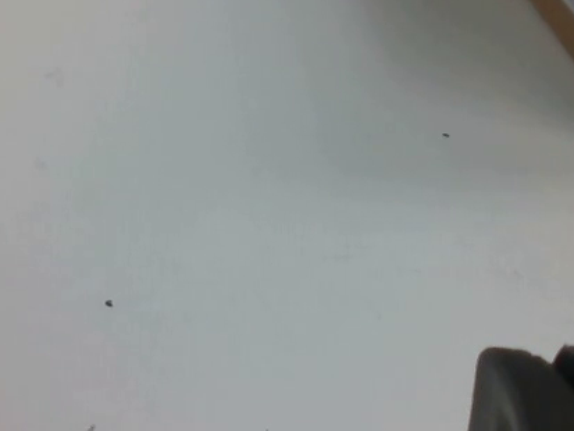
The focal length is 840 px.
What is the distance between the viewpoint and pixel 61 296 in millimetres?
280

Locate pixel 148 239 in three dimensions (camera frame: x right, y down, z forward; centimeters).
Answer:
(-5.1, 0.9, 30.5)

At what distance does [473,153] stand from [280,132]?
0.08 metres

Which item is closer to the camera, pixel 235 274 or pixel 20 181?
pixel 235 274

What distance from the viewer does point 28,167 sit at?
33.0cm

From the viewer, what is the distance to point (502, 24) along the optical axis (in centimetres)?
45.0

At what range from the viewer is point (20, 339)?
26.4 centimetres

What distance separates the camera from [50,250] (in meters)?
0.30

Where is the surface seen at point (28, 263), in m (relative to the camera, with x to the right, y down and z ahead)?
(-0.091, 0.017, 0.290)

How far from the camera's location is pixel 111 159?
0.34 m

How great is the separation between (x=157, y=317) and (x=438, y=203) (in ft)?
0.41

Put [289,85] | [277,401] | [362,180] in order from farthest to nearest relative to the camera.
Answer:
[289,85] > [362,180] > [277,401]

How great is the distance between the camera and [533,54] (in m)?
0.43

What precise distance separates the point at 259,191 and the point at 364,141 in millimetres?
58

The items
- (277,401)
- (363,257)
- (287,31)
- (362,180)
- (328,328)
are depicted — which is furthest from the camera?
(287,31)

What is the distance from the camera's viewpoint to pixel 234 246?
30.6cm

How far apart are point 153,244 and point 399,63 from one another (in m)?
0.17

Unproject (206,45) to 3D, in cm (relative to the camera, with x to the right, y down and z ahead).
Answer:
(-3.9, -8.3, 41.2)

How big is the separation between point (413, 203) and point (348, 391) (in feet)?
0.32

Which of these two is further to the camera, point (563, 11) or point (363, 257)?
point (563, 11)

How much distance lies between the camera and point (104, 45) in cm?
40.4

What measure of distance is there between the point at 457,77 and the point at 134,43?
0.509 feet

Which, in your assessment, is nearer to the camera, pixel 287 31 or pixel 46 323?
pixel 46 323
